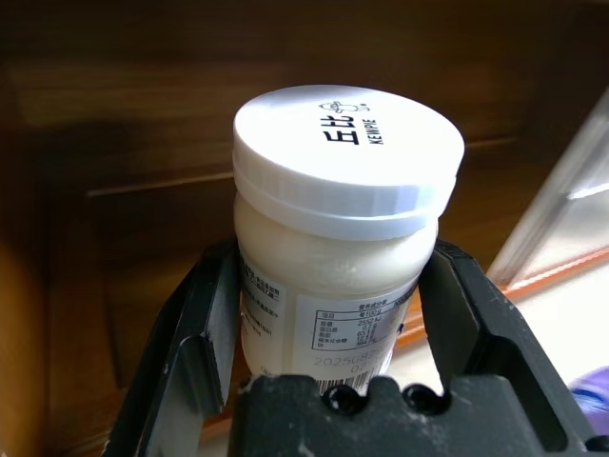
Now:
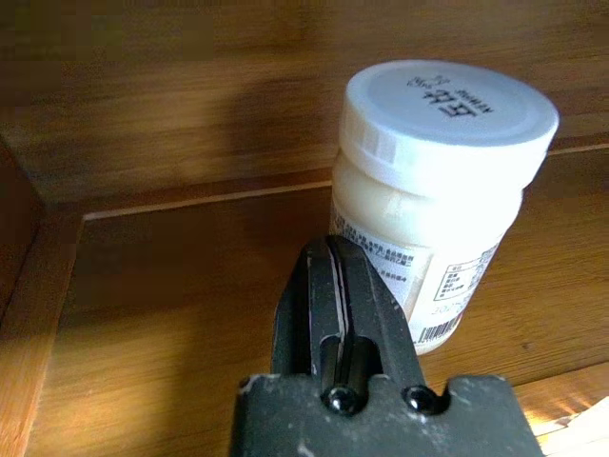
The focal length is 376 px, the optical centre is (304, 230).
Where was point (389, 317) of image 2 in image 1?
on the gripper
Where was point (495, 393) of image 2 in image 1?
on the gripper
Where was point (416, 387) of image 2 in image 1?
on the gripper
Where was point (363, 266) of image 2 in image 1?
on the gripper
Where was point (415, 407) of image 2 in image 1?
on the gripper
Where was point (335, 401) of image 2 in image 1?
on the gripper
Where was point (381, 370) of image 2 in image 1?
on the gripper
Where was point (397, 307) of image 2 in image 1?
on the gripper
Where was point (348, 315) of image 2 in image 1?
on the gripper
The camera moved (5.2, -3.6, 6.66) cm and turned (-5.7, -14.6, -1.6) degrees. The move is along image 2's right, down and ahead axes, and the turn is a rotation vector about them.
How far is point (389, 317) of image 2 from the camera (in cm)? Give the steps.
Match in image 1: it moves with the camera, so can't triangulate
Estimated depth ≈ 7.5 cm
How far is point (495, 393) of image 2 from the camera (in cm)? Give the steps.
Match in image 1: it moves with the camera, so can't triangulate
Estimated depth ≈ 6.2 cm
